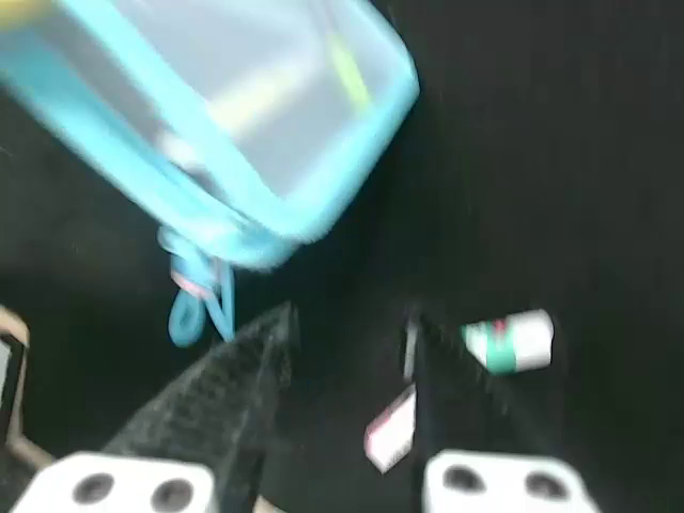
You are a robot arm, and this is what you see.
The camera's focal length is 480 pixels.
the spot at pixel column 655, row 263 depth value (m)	0.308
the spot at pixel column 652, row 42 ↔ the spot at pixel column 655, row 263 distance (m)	0.144
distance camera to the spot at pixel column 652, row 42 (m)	0.315
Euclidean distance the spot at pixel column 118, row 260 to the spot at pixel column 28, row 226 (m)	0.055
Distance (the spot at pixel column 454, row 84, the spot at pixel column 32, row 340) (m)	0.296
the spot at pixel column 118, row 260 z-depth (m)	0.286
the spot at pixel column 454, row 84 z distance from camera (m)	0.305
